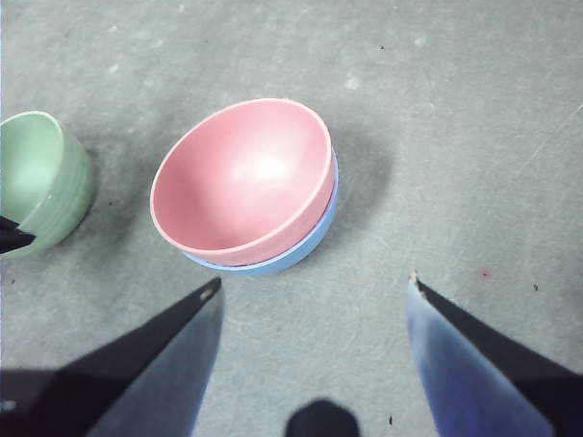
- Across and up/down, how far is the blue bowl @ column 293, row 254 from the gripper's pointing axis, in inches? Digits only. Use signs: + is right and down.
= [-0.6, 3.0]
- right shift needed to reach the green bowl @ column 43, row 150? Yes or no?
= No
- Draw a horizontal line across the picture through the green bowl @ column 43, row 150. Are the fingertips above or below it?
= Below
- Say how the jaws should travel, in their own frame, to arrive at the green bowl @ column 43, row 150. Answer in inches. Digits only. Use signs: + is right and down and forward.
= [-11.2, 1.6, 13.1]
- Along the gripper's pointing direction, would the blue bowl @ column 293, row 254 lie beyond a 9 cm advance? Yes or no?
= Yes
